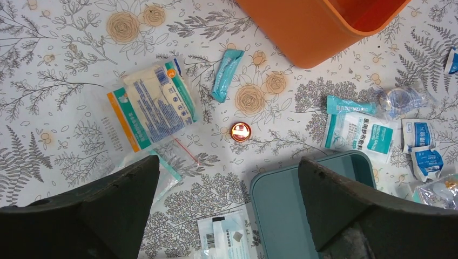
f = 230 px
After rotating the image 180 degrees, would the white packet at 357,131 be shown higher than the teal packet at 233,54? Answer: yes
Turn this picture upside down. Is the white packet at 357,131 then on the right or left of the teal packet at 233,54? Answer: left
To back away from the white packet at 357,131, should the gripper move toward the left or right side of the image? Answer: left
